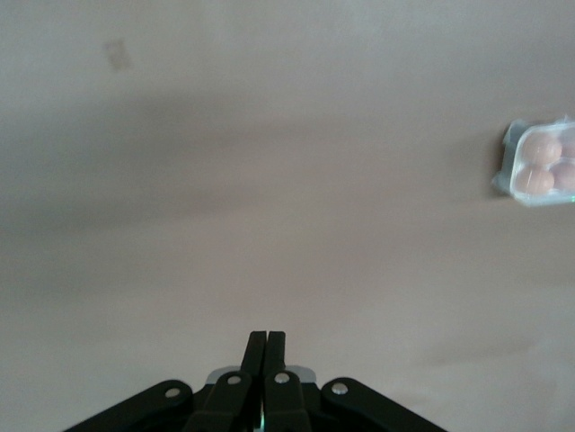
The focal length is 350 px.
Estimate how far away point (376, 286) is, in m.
0.566
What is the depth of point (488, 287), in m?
0.590
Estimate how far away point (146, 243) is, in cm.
49.4
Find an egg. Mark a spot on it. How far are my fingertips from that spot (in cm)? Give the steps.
Where the fingertips would meet: pixel (268, 351), depth ≈ 16.4 cm
Egg: pixel (534, 180), depth ≈ 45.3 cm
Forward = object depth - fingertip depth = 45.3 - 16.4 = 28.9 cm
Right of the fingertips ≈ 33.1 cm
Down from the fingertips ≈ -11.4 cm
Distance = sqrt(forward^2 + right^2 + down^2) = sqrt(28.9^2 + 33.1^2 + (-11.4)^2) = 45.4 cm
